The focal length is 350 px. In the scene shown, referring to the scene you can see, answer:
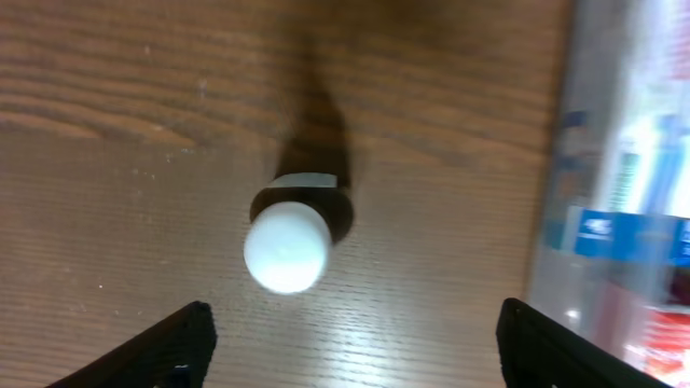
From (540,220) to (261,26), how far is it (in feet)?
0.722

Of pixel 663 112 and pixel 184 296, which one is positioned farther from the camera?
pixel 184 296

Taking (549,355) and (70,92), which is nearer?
(549,355)

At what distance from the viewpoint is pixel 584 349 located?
0.214ft

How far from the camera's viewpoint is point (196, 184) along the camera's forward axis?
228 mm

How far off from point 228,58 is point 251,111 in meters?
0.035

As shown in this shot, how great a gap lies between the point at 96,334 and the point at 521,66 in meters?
0.339

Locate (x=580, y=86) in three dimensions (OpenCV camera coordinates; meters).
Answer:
(0.128, -0.060, 0.191)

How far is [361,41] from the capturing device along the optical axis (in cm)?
21.5

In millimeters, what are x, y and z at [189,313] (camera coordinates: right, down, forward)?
(-38, 28, 83)

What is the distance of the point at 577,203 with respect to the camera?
19.6cm

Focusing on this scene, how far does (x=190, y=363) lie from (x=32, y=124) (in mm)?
229

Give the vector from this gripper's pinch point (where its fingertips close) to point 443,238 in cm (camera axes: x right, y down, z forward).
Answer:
(6.5, -0.4, 14.1)

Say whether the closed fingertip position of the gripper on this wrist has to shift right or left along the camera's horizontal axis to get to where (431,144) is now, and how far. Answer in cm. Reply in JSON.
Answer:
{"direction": "right", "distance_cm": 5.5}

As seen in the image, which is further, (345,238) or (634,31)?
(345,238)

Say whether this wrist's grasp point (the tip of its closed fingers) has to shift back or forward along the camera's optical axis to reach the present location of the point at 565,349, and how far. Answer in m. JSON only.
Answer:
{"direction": "back", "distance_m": 0.029}

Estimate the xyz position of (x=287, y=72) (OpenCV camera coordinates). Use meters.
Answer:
(-0.038, -0.076, 0.218)

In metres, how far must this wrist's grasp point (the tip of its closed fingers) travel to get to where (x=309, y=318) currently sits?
0.161

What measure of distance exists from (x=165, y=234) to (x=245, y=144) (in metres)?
0.082

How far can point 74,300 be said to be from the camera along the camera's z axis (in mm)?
240

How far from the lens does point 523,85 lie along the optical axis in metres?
0.221

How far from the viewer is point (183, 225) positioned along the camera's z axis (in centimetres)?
23.2

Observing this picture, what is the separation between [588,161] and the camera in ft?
0.608

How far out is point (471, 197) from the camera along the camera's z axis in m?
0.232

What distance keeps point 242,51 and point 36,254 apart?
0.642 feet

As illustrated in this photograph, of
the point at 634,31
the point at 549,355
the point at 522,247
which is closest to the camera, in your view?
the point at 549,355

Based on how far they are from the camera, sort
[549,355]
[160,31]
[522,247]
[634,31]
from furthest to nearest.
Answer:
[522,247] > [160,31] > [634,31] > [549,355]
